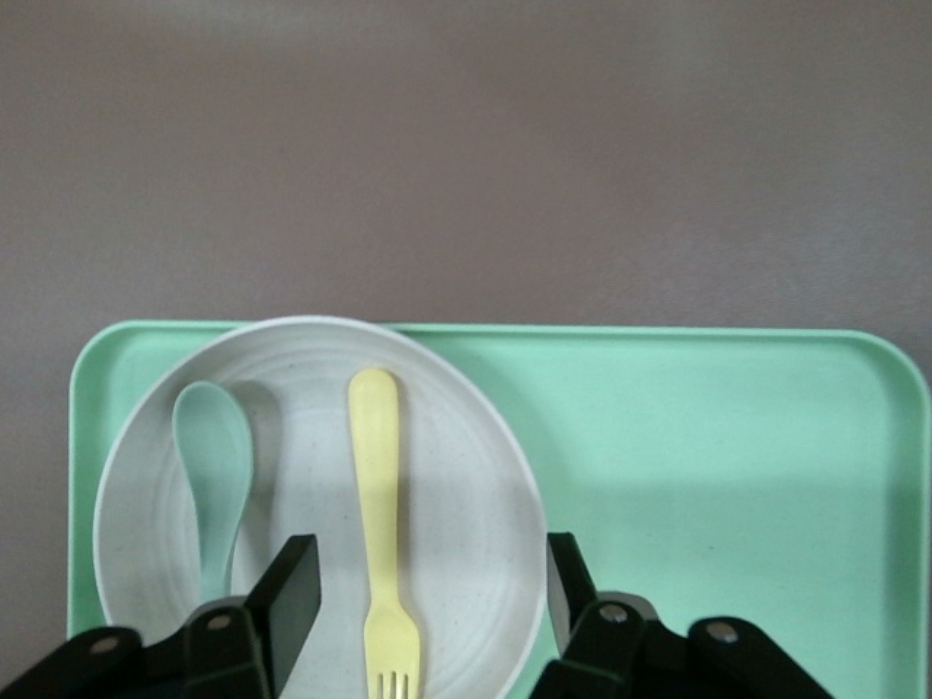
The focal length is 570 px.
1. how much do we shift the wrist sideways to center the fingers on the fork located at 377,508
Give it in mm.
Maybe 29 mm left.
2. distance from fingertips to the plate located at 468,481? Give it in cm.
Distance is 8.8 cm.
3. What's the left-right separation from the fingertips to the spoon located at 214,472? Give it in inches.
That's 4.0 in left.
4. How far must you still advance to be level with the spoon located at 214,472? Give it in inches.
Close to 3.4 in.
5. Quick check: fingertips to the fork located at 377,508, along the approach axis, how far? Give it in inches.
About 3.3 in along the axis.
